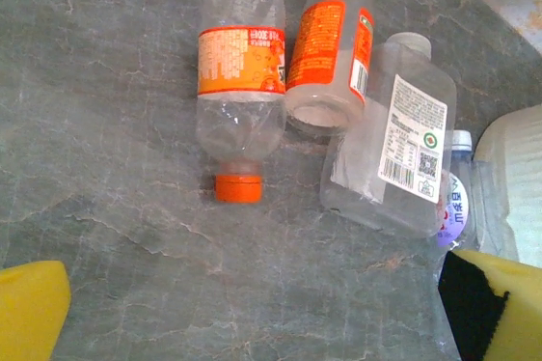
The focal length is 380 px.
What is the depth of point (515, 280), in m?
0.071
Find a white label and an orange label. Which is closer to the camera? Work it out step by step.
White label: at (410, 165), depth ~ 27.9 cm
Orange label: at (240, 57), depth ~ 23.3 cm
Compare the depths: 23.3 < 27.9
Answer: orange label
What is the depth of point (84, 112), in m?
0.238
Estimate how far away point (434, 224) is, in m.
0.277
